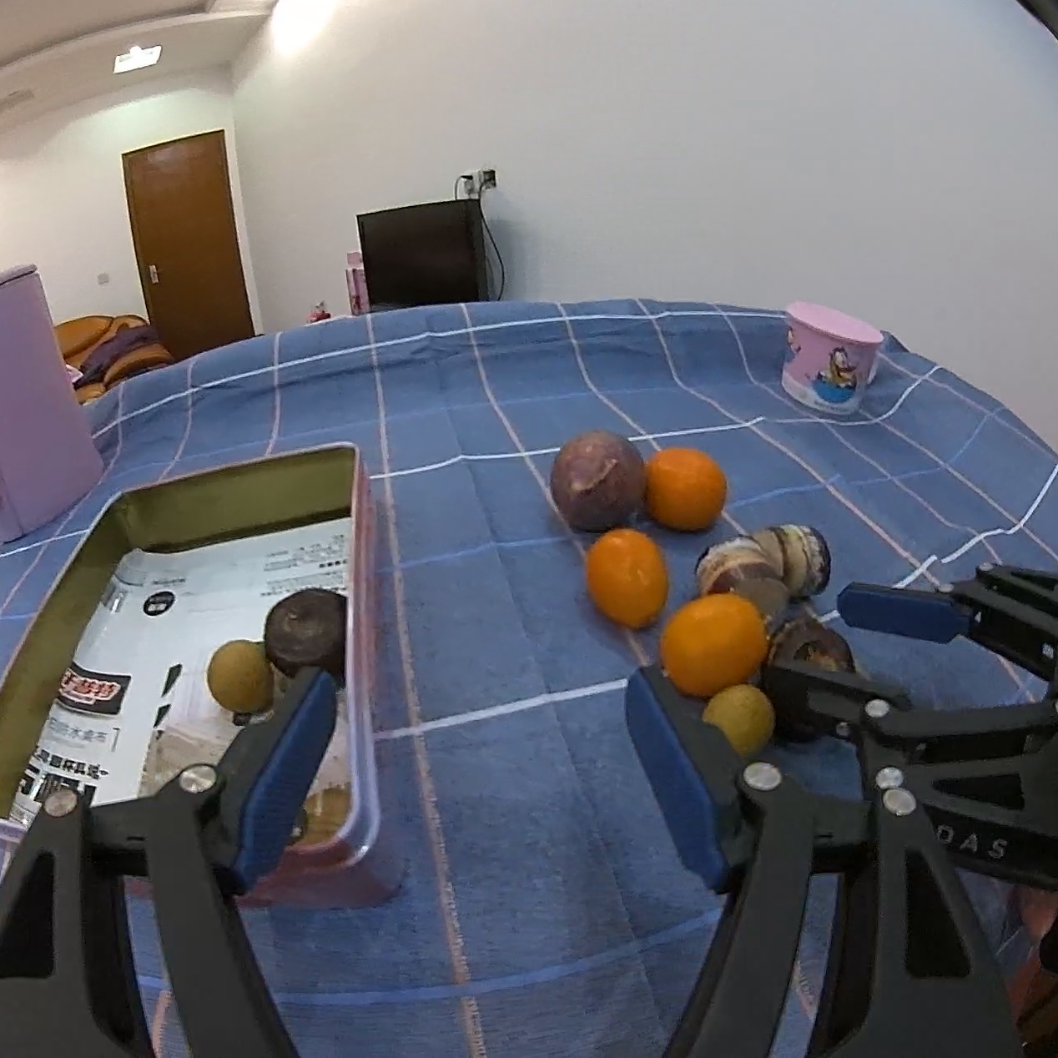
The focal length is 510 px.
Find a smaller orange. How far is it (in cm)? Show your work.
Position in the image: (625, 566)
Endpoints: (626, 528), (626, 626)
Apparent span = 626 - 528 = 98 px
True span ≈ 3.9 cm
Distance from the camera = focal length · true span / apparent span = 510 · 3.9 / 98 = 20.3 cm
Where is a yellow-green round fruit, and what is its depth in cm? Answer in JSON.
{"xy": [741, 709], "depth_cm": 14.0}
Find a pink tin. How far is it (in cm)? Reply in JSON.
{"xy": [833, 348], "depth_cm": 34.1}
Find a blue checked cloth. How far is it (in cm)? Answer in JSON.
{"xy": [546, 924], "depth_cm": 11.0}
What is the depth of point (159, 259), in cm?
301.5
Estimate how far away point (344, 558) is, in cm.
24.5
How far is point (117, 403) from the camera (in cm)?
40.7
